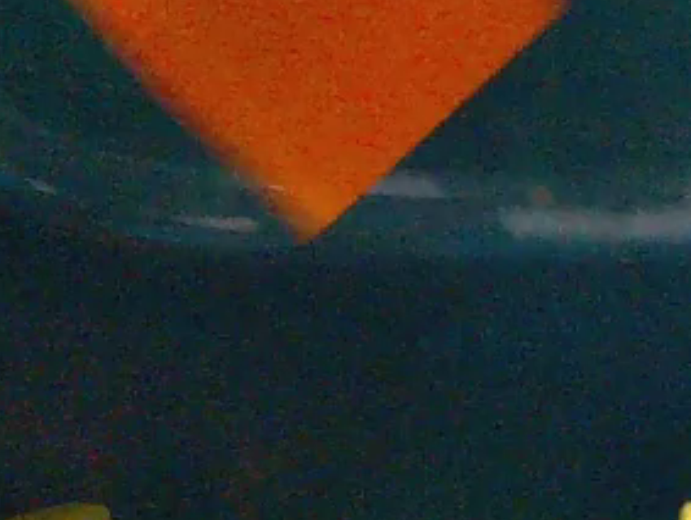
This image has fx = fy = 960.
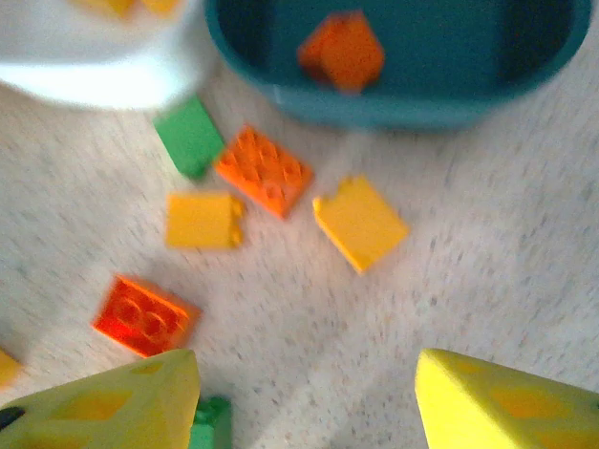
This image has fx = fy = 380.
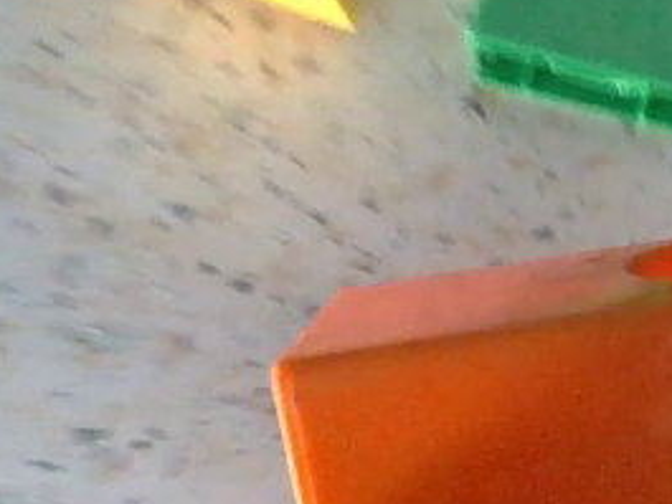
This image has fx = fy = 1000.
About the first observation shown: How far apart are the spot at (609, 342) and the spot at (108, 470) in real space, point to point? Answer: 0.061m.
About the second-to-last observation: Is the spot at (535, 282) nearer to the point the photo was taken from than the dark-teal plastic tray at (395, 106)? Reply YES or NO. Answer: NO.
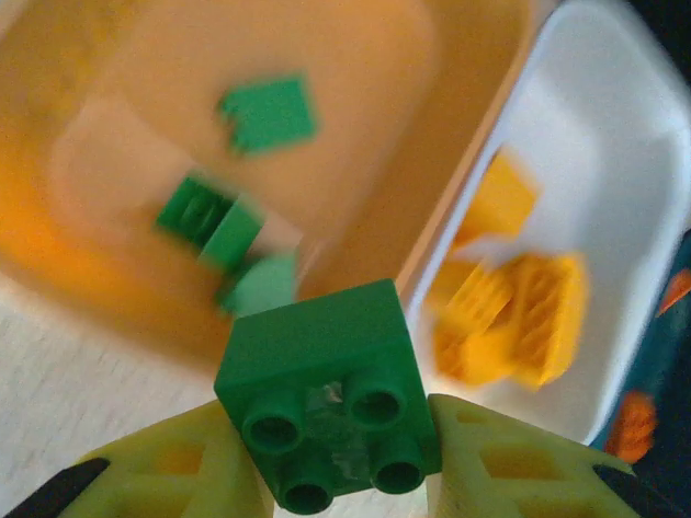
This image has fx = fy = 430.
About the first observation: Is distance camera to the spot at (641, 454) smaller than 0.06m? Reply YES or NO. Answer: NO.
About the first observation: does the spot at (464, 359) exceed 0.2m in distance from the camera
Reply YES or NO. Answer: NO.
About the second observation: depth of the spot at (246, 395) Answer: 0.210m.
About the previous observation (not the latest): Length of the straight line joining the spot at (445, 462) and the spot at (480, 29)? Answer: 0.057m.
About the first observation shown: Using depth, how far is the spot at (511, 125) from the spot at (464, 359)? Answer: 0.030m.
